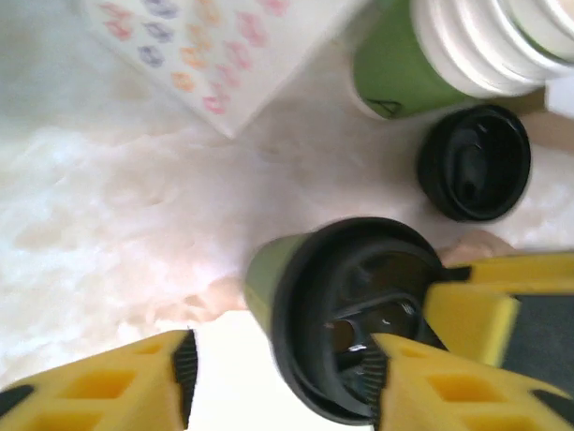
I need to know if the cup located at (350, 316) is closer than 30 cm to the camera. Yes.
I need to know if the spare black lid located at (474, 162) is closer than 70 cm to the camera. Yes.
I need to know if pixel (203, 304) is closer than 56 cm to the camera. Yes.
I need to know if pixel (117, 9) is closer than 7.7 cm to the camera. No.
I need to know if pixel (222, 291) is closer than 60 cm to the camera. Yes.
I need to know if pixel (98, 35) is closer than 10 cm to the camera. No.
